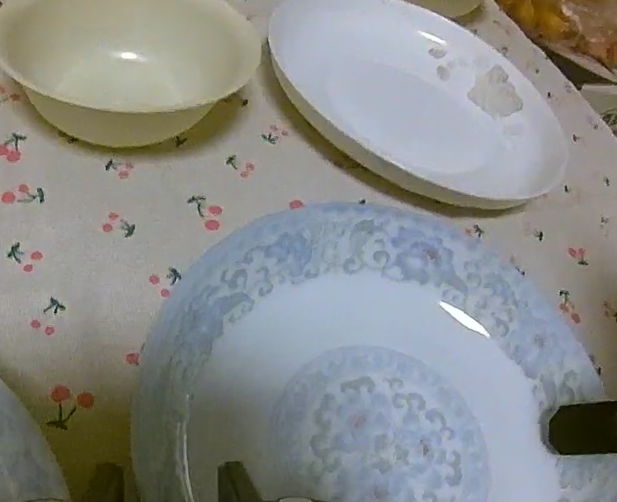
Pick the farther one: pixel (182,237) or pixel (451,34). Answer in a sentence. As for pixel (182,237) and pixel (451,34), the farther away is pixel (451,34).
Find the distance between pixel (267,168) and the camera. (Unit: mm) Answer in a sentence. Pixel (267,168) has a depth from the camera of 272 mm.
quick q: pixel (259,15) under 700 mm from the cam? Yes.
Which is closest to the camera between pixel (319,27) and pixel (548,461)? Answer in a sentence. In the comparison between pixel (319,27) and pixel (548,461), the closer to the camera is pixel (548,461).
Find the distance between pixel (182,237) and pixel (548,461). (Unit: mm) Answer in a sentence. Taking depth into account, pixel (182,237) and pixel (548,461) are 165 mm apart.
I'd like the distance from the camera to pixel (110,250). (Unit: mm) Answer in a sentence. Relative to the camera, pixel (110,250) sits at a depth of 217 mm.
